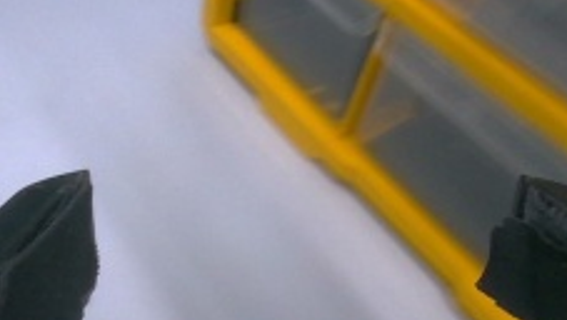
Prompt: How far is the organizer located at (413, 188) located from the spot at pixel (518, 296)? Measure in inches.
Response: Straight line: 7.9 in.

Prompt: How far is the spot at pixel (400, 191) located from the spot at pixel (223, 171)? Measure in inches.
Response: Straight line: 4.0 in.

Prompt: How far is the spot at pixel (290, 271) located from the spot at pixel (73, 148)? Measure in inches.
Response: Straight line: 5.6 in.

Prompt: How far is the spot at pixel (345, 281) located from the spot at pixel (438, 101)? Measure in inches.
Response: Straight line: 4.0 in.

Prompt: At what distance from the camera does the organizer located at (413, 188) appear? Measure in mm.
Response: Roughly 293 mm from the viewpoint.

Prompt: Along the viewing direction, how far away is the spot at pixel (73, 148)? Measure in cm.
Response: About 30.6 cm.

